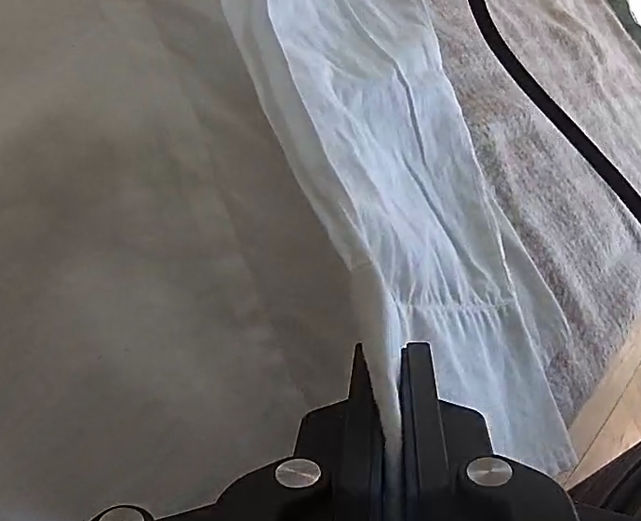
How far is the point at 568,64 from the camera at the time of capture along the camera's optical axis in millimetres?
460

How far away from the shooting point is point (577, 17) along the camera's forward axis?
1.821 feet

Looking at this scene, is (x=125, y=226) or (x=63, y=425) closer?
(x=63, y=425)

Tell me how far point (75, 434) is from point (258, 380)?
2.17 inches

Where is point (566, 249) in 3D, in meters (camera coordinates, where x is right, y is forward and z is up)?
(0.141, 0.309, 0.005)

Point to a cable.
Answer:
(544, 102)

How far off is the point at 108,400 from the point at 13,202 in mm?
58

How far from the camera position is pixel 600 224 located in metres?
0.350

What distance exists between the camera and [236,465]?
148 millimetres

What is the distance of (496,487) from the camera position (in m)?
0.072

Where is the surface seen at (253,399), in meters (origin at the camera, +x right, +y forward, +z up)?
(-0.019, 0.159, -0.039)

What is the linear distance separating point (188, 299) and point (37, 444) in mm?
60

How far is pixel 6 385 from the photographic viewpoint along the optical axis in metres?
0.119

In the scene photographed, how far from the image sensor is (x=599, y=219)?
0.353 metres

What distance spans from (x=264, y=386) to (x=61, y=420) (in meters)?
0.059

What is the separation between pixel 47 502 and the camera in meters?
0.114

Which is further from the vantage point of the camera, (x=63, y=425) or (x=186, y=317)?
(x=186, y=317)
